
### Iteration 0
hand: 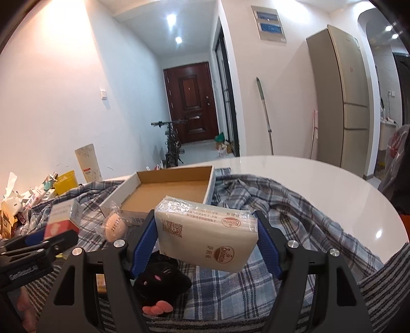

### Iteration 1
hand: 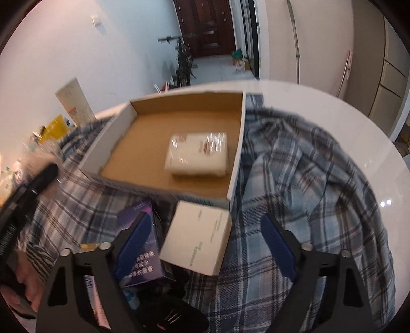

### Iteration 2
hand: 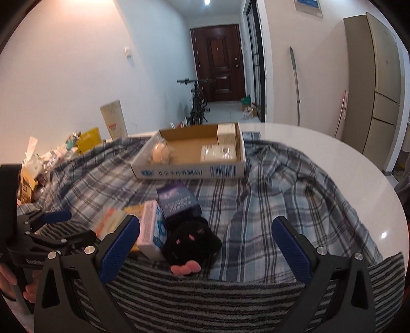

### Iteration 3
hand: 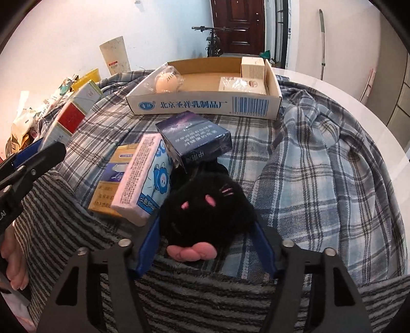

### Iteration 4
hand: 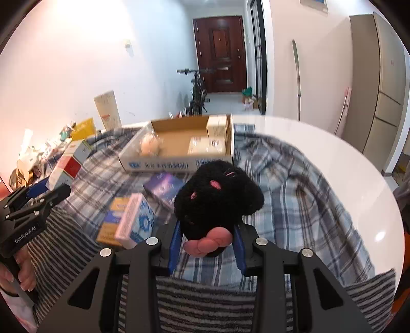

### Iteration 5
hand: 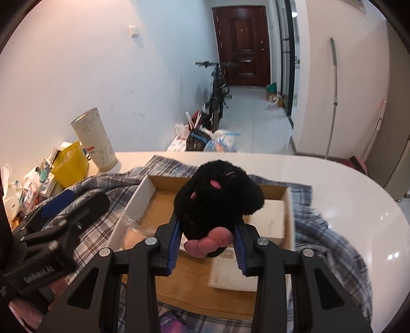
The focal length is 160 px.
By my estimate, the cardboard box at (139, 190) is 24.8 cm from the camera.
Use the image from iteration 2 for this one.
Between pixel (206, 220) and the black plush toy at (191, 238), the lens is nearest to the black plush toy at (191, 238).
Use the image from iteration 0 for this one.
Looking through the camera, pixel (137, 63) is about 184.0 cm away.
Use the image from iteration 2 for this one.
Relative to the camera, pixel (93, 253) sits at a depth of 5.7 cm.
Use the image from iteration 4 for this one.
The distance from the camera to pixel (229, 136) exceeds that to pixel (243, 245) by 26.8 cm.
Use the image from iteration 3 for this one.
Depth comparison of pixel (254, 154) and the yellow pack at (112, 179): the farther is pixel (254, 154).
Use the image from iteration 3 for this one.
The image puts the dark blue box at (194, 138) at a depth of 13.8 cm.
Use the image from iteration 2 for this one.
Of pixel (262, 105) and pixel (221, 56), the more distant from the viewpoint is pixel (221, 56).
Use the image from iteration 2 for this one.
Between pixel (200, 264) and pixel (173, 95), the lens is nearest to pixel (200, 264).
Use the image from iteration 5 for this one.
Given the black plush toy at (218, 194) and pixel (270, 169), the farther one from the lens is pixel (270, 169).
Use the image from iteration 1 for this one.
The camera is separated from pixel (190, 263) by 9.5 cm.
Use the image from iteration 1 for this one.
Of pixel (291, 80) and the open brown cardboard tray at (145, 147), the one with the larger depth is pixel (291, 80).
